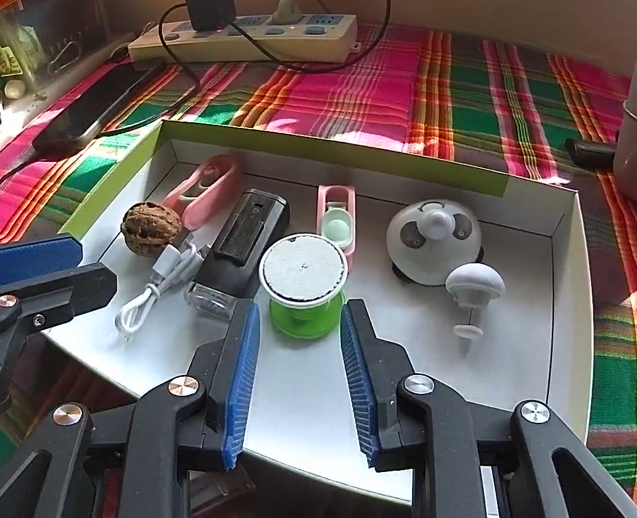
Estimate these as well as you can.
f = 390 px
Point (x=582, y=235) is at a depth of 5.6in.
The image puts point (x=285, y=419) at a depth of 5.7in.
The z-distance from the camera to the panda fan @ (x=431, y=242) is 6.6in.
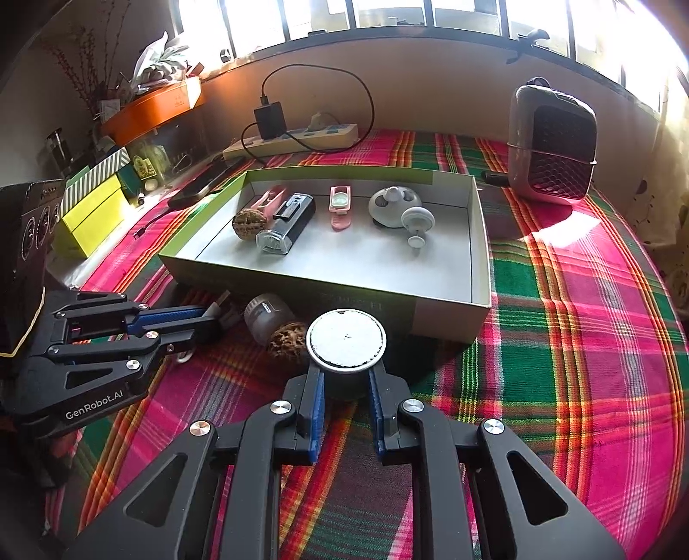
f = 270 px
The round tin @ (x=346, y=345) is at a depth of 4.3in.
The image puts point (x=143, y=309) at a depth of 5.2in.
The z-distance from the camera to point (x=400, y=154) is 13.3in.
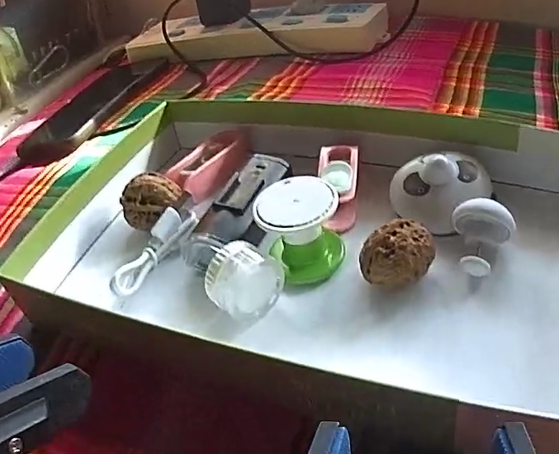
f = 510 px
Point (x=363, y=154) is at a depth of 10.2in.
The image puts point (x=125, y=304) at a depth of 8.8in.
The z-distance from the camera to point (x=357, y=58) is 15.4in.
